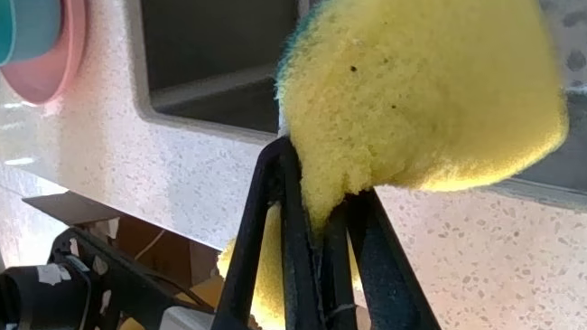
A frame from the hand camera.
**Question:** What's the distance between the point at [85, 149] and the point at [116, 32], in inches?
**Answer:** ~5.4 inches

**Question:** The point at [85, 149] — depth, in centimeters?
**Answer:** ~57.9 centimeters

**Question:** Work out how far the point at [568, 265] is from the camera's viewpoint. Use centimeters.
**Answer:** ~29.3 centimeters

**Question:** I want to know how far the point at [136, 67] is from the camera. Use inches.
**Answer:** ~19.8 inches

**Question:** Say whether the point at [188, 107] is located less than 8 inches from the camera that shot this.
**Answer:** No

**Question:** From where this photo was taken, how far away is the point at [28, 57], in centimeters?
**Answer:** ~52.5 centimeters

